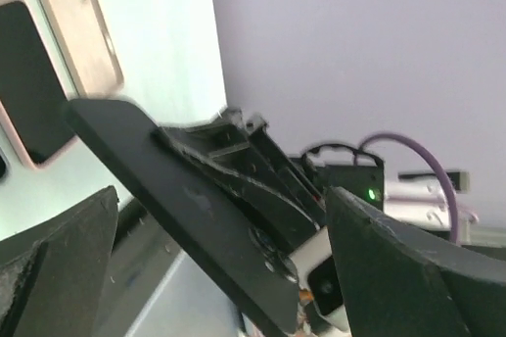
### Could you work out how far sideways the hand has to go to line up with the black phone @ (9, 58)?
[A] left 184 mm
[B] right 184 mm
A

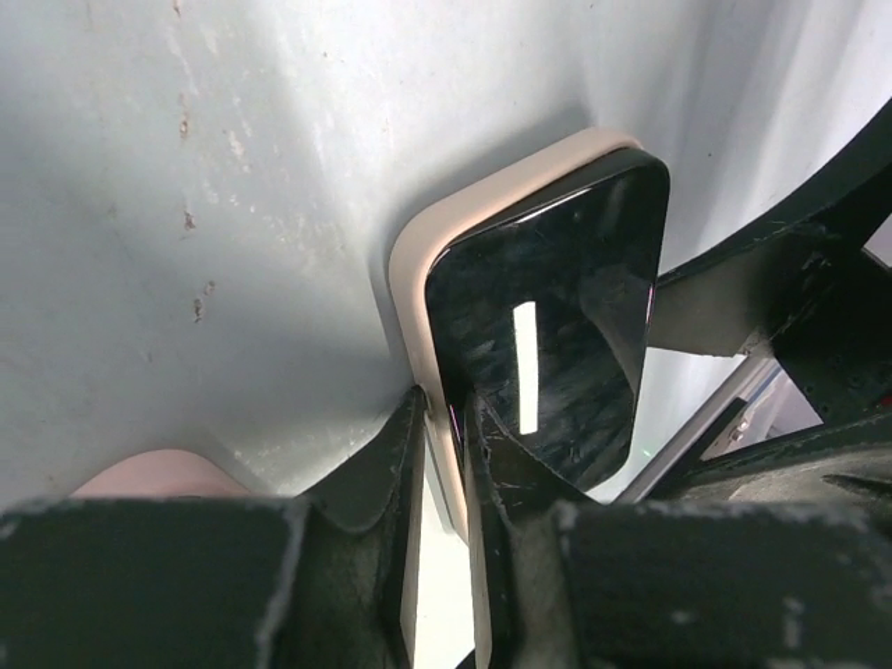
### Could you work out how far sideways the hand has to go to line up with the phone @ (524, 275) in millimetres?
Right 20 mm.

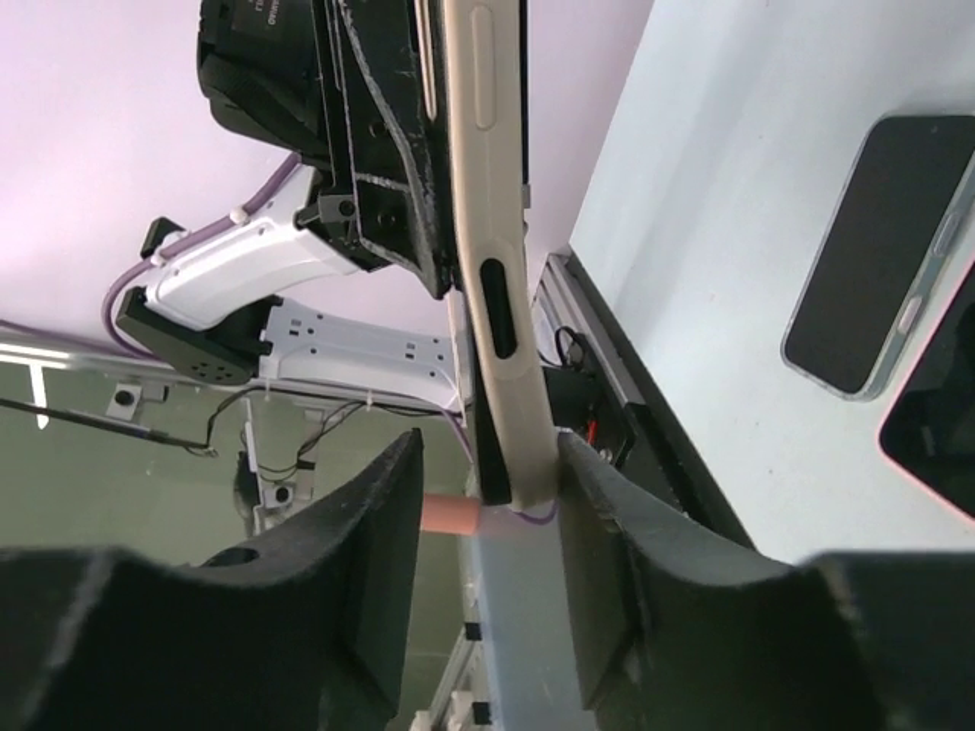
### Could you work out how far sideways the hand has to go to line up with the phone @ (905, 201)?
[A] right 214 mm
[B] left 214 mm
A

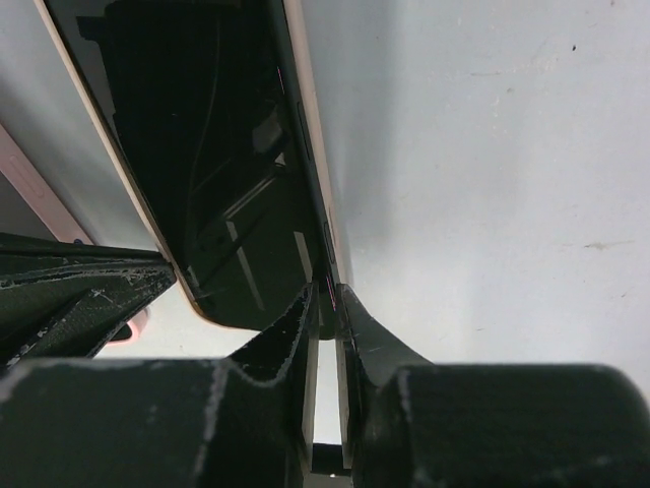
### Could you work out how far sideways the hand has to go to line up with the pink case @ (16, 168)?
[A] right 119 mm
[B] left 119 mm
B

